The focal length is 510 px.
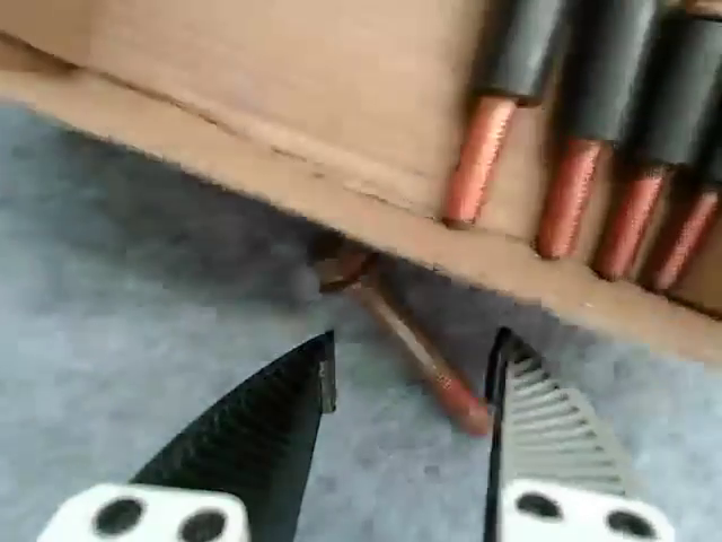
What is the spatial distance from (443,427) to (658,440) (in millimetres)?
75

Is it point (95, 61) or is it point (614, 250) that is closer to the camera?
point (95, 61)

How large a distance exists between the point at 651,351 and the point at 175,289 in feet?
0.460

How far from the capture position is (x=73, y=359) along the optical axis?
12.4 cm

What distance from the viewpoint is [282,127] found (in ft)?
0.385

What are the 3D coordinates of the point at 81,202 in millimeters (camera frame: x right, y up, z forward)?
(-64, 16, 118)

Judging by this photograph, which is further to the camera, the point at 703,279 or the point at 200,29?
the point at 703,279

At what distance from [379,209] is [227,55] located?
48 millimetres

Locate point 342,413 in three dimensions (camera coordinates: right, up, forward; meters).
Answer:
(-0.005, -0.040, 0.141)

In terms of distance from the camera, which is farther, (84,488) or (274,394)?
(84,488)

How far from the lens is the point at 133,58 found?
0.360 ft

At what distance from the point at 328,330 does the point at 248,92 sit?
2.44 inches

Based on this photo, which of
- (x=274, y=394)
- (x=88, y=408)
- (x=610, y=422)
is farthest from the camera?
(x=610, y=422)

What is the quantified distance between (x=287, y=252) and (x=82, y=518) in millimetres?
74

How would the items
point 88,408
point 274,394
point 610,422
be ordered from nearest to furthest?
point 274,394
point 88,408
point 610,422

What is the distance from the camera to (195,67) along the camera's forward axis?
0.112 meters

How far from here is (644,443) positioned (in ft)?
0.538

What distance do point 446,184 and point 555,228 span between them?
0.029m

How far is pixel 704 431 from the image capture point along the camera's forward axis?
168mm

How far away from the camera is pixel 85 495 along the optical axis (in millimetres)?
73

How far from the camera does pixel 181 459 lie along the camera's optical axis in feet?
0.276

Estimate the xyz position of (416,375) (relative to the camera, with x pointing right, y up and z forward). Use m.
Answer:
(0.016, -0.029, 0.143)

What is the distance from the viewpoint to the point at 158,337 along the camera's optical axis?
0.127 metres
